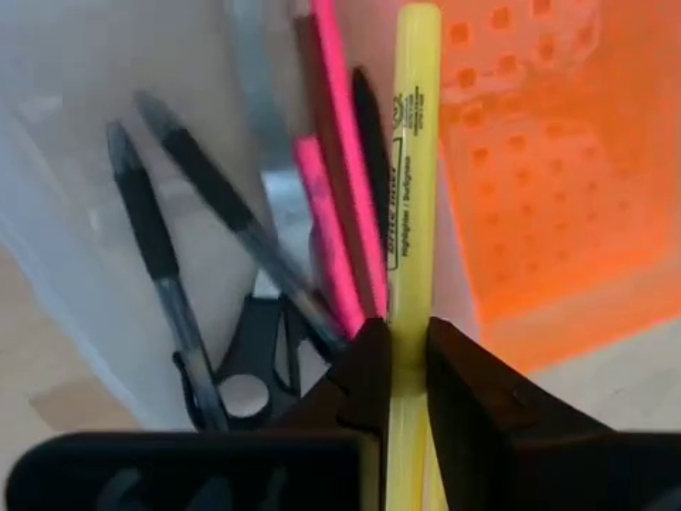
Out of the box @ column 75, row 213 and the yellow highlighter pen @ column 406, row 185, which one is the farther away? The box.
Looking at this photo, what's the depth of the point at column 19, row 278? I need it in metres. It's about 0.163 m away.
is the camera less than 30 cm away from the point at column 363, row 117 yep
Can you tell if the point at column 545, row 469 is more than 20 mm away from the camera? yep
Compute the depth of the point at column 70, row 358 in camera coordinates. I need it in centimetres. About 18.1 cm from the camera.
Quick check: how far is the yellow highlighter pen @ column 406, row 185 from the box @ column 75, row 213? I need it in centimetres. I'd say 12.5 cm.
